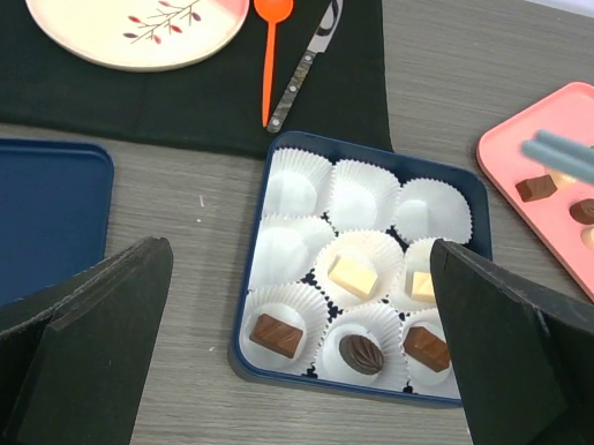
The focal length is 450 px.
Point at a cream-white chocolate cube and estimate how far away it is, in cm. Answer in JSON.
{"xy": [359, 279], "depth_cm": 35.3}
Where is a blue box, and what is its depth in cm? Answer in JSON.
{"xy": [407, 168], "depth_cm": 38.5}
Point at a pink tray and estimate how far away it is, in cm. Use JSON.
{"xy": [577, 112], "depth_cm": 51.8}
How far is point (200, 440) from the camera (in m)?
0.298
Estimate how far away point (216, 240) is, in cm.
36.1
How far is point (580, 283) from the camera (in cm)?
40.8
